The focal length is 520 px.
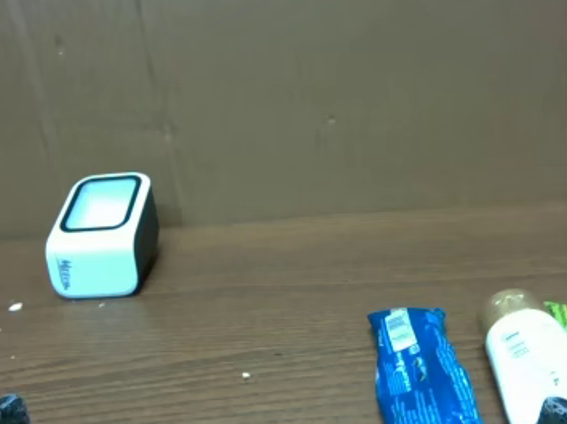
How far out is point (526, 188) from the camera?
0.610 m

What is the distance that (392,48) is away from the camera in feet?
1.832

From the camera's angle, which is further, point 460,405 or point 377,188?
point 377,188

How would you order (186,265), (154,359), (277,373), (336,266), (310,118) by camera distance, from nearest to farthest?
(277,373) → (154,359) → (336,266) → (186,265) → (310,118)

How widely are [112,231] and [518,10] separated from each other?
0.464 metres

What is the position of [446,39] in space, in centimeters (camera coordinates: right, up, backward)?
(17.1, 18.1, -55.1)

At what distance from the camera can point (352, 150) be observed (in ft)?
1.988

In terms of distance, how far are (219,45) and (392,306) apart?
1.094 feet

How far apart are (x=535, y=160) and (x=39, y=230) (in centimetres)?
62.1

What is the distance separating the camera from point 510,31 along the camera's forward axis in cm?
54.4

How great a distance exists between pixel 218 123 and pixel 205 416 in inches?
13.96

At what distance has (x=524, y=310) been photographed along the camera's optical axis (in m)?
0.343

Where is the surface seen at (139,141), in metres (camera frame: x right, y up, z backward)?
(-0.171, 0.084, -0.620)

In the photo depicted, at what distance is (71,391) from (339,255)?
282 millimetres

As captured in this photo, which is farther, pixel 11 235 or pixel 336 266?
pixel 11 235

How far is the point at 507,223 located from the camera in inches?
22.35

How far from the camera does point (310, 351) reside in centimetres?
40.0

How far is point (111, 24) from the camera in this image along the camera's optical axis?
56.8 centimetres

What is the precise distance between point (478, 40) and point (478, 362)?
34.7 cm

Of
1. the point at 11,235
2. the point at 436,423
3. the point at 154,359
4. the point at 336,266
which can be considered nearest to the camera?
the point at 436,423

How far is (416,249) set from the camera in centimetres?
53.5

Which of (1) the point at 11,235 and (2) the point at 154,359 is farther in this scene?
(1) the point at 11,235

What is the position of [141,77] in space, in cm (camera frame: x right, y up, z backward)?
(-16.0, 15.2, -58.9)
